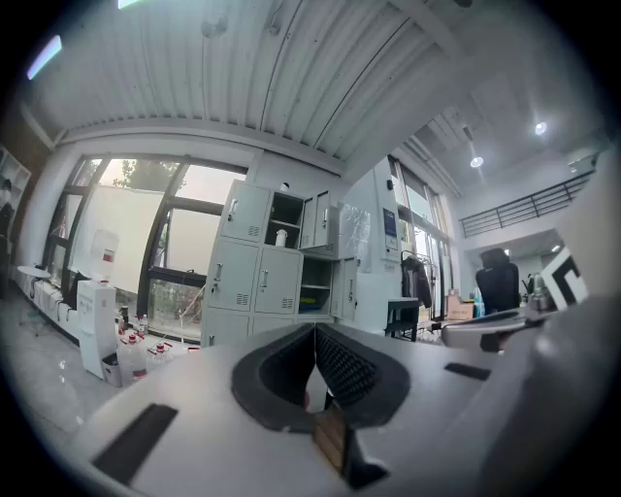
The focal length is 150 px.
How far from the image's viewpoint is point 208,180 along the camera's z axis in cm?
155.7

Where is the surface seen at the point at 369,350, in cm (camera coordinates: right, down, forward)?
(2.9, 5.1, 6.2)

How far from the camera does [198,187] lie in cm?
149.0

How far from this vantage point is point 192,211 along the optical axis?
1420 millimetres

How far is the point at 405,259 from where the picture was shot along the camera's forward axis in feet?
7.098

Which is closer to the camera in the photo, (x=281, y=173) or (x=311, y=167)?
(x=281, y=173)

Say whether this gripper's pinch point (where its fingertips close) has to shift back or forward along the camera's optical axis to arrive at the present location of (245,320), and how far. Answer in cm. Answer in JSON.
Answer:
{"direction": "forward", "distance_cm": 69.7}

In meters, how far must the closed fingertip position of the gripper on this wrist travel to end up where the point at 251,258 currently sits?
0.886

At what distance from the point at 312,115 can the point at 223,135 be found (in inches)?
42.16

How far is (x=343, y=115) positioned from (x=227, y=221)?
1.625 m

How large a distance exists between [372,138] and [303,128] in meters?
0.821

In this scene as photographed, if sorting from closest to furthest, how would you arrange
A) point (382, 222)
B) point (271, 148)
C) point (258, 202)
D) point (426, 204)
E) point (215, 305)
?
1. point (215, 305)
2. point (258, 202)
3. point (271, 148)
4. point (382, 222)
5. point (426, 204)

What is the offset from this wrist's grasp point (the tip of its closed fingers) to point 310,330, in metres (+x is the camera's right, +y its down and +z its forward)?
(-0.009, 0.006, -0.011)

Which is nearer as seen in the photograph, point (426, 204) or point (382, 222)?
point (382, 222)

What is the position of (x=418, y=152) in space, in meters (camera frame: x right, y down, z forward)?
(3.059, -2.768, 3.182)

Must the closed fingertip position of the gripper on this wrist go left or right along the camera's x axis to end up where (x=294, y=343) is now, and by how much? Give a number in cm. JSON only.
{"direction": "left", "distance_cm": 1.9}

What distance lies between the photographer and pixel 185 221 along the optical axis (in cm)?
137.0

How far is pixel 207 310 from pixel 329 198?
3.480 feet

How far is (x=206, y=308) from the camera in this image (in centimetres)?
73.0

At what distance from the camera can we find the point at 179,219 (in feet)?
4.393

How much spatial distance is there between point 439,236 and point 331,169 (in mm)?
3889

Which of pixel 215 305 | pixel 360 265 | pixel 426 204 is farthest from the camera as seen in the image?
pixel 426 204

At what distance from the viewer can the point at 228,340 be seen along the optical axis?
0.738 meters

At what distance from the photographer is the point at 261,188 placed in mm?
1020

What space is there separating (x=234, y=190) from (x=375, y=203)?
6.571 feet

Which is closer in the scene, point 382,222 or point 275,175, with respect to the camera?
point 275,175

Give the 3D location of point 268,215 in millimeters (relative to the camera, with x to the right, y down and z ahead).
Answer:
(-309, -245, 1004)
